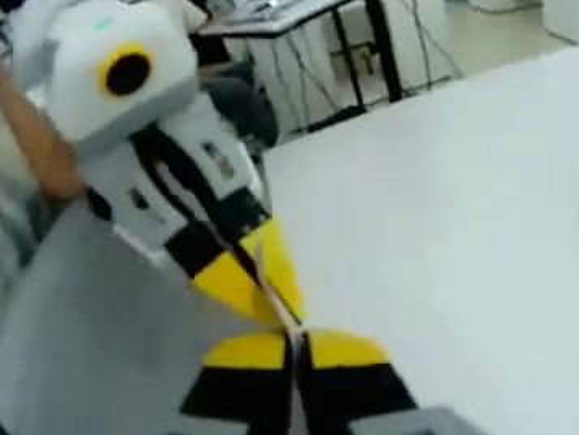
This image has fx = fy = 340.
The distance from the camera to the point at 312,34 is 146.6 centimeters.
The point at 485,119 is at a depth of 36.9 centimeters.
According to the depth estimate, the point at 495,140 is 33.8 centimeters from the camera.
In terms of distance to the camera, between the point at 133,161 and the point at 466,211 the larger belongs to the point at 466,211.
